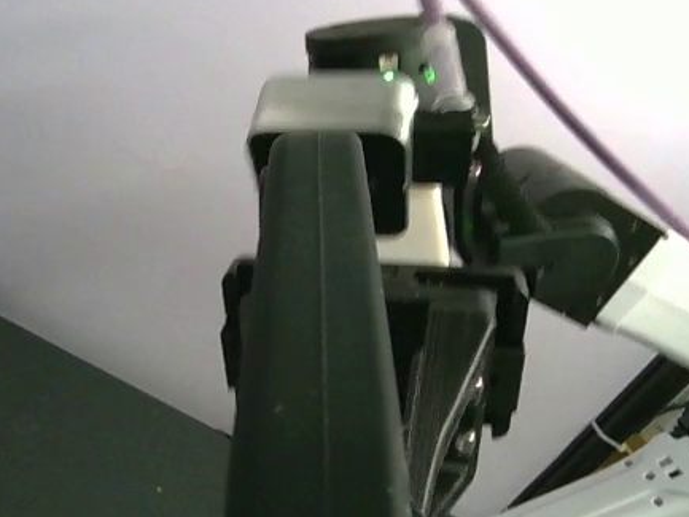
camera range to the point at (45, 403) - 54.5 centimetres
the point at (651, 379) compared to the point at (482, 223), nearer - The point at (482, 223)
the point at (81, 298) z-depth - 65.1 centimetres
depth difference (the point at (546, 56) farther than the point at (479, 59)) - 32.7 centimetres
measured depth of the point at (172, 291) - 65.7 centimetres
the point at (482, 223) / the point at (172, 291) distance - 45.1 centimetres
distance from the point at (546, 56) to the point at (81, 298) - 52.0 centimetres
